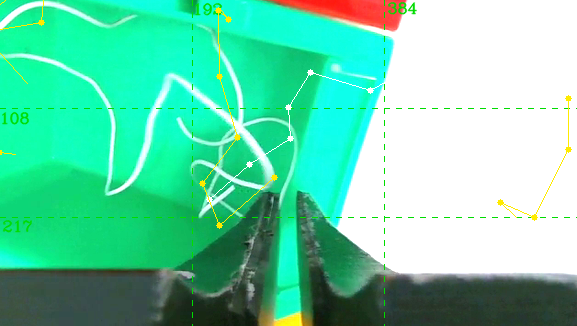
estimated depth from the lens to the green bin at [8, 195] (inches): 7.5
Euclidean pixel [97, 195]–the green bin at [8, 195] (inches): 1.5
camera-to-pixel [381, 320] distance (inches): 1.2
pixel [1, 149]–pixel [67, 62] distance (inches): 2.1
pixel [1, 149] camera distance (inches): 7.6
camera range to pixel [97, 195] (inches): 8.2
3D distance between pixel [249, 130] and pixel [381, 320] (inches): 6.6
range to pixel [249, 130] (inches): 7.7
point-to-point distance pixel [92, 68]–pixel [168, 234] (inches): 3.7
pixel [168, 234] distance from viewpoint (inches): 7.7
